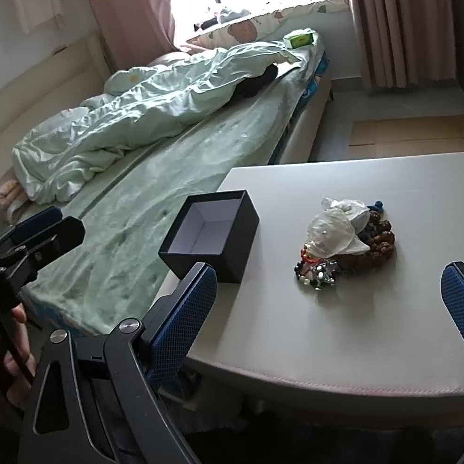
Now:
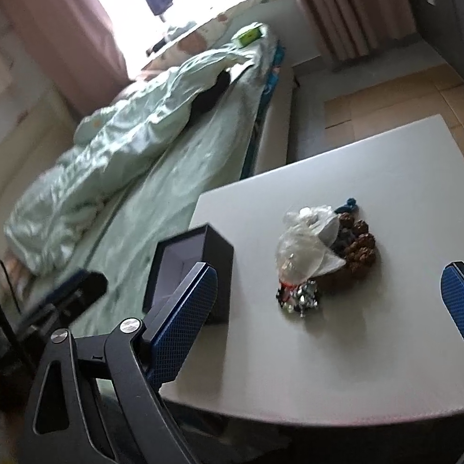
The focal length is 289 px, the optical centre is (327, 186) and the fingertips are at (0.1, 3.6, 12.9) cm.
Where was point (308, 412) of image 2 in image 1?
[307, 376]
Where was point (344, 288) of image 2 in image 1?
[362, 271]
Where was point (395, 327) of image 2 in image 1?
[400, 313]
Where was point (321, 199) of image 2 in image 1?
[351, 196]
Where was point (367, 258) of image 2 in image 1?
[387, 251]
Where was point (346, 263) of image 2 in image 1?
[369, 250]
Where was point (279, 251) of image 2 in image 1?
[313, 227]
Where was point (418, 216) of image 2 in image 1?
[434, 229]
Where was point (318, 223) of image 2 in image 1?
[352, 212]
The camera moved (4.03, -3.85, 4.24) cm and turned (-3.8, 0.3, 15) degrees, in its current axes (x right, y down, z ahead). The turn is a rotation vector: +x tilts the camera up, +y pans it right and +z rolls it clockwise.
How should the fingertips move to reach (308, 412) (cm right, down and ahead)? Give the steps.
Match in image 1: (307, 376)
Lens distortion: too large to triangulate
Estimated depth: about 19.8 cm
Right of the camera: about -1.6 cm
Down from the camera: about 20.1 cm
From the fingertips = (right, down, depth) - fingertips = (-1.6, 20.1, 19.8) - (0.1, 3.6, 12.9) = (-1.7, 16.5, 6.9) cm
Is that point where the fingertips would close? no
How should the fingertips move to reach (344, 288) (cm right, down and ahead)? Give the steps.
Match in image 1: (362, 271)
Lens distortion: small
With the camera's turn undone = (362, 271) rotated by (3.8, -0.3, -15) degrees = (378, 239)
Shift in y = 239 - 288 = -49 px
Pixels from centre = 239 - 186 = 53 px
Depth = (focal length * move down - pixels from centre * move ahead) / shift = (289 * (-3.85) - 53 * 4.24) / (-49) = (-1112.65 - 224.72) / (-49) = -1337.37 / (-49) = 27.3 cm
Right of the camera: about 1.8 cm
Down from the camera: about 10.1 cm
From the fingertips = (right, down, depth) - fingertips = (1.8, 10.1, 27.3) - (0.1, 3.6, 12.9) = (1.7, 6.5, 14.4) cm
Is that point where the fingertips would close? no
